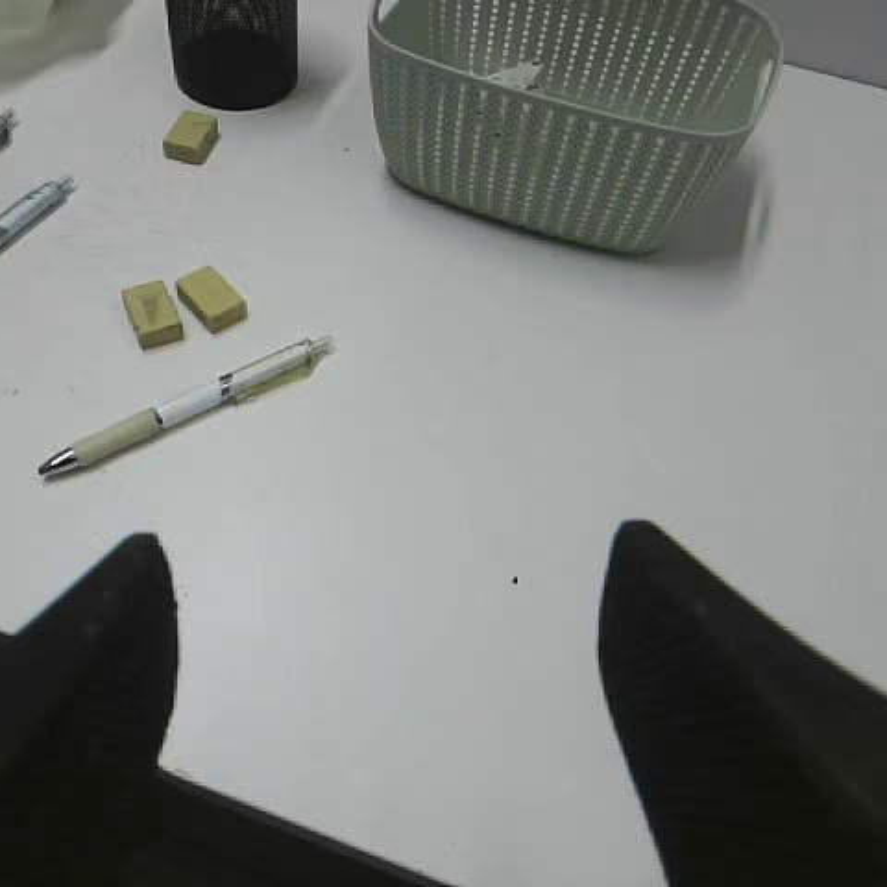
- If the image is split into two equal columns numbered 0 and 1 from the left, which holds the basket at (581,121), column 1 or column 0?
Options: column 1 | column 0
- column 1
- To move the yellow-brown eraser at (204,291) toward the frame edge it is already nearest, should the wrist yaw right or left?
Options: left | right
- right
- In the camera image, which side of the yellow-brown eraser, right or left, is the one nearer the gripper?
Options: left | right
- right
